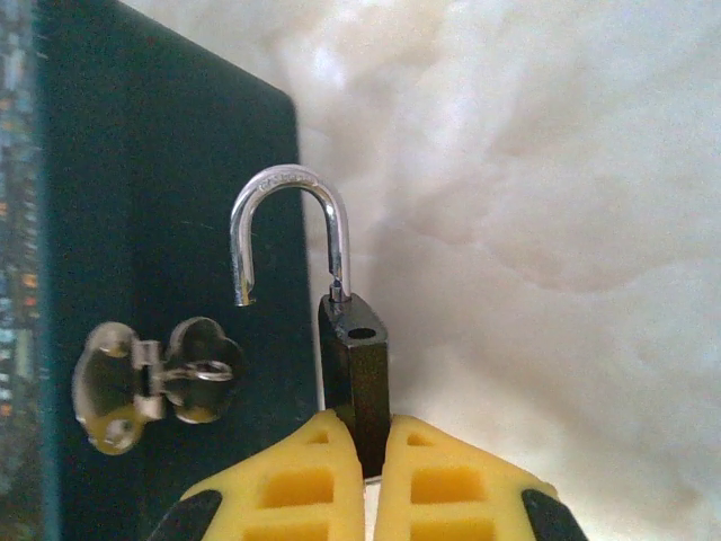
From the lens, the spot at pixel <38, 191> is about 0.073 metres away.
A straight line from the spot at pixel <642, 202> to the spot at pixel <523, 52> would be 0.045 metres long.
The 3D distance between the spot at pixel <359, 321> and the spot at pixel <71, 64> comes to 0.072 metres.
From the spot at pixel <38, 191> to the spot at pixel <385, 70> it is 0.091 metres.
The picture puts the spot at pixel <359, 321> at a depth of 0.094 metres.
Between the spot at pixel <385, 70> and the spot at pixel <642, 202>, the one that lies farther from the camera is the spot at pixel <385, 70>.
